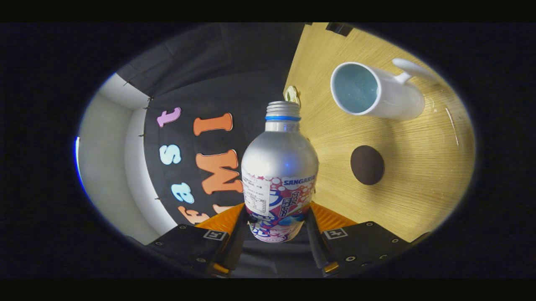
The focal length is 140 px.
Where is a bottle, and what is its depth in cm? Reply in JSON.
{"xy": [279, 159], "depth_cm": 9.3}
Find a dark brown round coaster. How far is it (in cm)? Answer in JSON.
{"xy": [365, 159], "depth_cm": 18.6}
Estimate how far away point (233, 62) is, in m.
0.647
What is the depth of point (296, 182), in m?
0.096
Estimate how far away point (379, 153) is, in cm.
15.2
